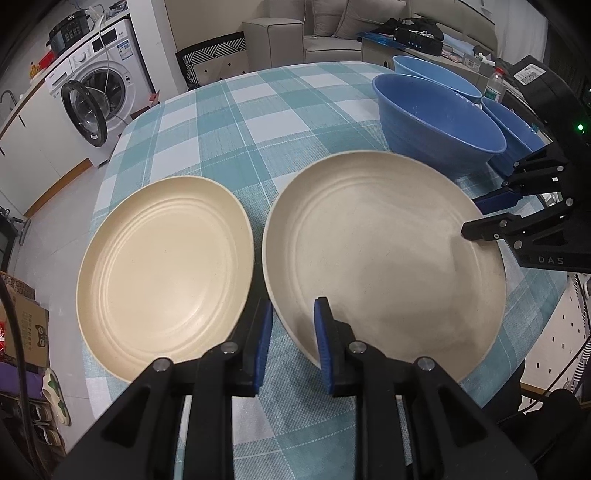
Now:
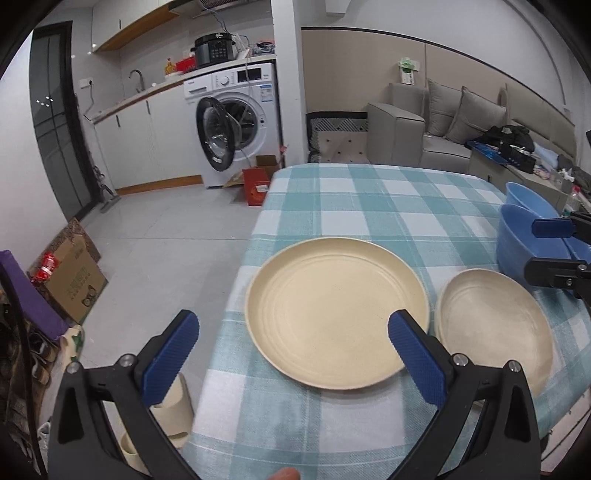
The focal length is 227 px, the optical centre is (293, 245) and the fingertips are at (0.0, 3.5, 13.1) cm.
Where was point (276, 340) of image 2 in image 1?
[112, 332]
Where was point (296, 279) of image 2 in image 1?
[118, 254]
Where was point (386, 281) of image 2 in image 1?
[208, 215]
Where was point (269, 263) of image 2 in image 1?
[89, 248]
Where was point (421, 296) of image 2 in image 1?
[243, 219]
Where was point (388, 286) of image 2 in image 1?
[211, 220]
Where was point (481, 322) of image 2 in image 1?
[362, 229]
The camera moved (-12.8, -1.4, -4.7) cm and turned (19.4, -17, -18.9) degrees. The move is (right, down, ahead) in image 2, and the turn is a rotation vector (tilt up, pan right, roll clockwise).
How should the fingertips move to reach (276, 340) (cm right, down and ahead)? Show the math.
Match in image 1: (112, 332)
Lens distortion: too large to triangulate
Depth by eye ≈ 21.0 cm
Right of the camera ≈ -1.7 cm
Down from the camera ≈ 9.4 cm
Offset = (right, down, depth) - fingertips = (-1.7, 9.4, 21.0) - (0.0, 3.5, 13.1) = (-1.7, 5.9, 7.9) cm
Would the fingertips close on that exact spot? no
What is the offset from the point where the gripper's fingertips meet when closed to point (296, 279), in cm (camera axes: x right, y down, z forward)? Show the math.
Match in image 1: (118, 254)
Lens distortion: too large to triangulate
Depth by eye ≈ 27.2 cm
Right of the camera = (x - centre x) * depth / focal length = (296 - 293) * 27.2 / 227 = 0.4 cm
Down from the camera = (y - centre y) * depth / focal length = (279 - 245) * 27.2 / 227 = 4.1 cm
Offset = (right, down, depth) - fingertips = (0.4, 4.1, 27.2) - (0.0, 3.5, 13.1) = (0.4, 0.6, 14.1) cm
Would the fingertips close on that exact spot? no
